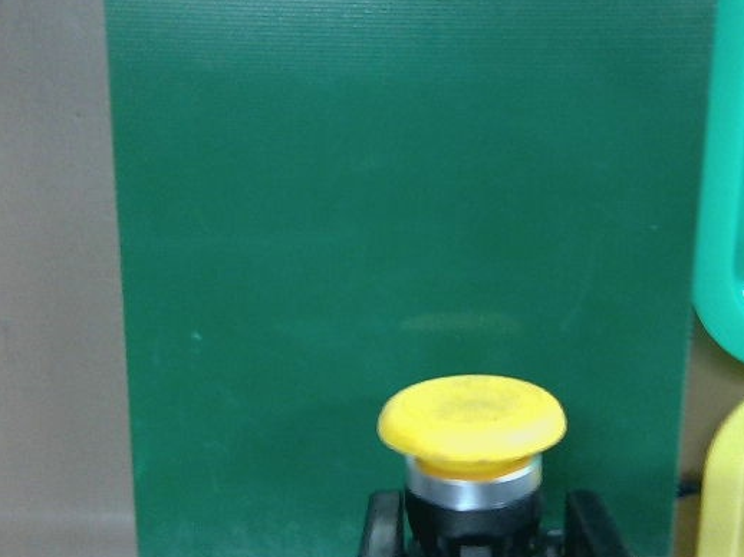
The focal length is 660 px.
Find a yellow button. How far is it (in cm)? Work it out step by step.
Location: (468, 427)
Opposite edges: (378, 427), (565, 427)
Apparent span = 565 − 378 = 187 px
Actual span ≈ 4.2 cm
Distance from the camera = focal length × actual span ÷ apparent span = 660 × 4.2 ÷ 187 = 14.8 cm
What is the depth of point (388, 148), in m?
0.17
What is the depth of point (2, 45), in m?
0.23
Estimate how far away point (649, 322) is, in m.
0.17
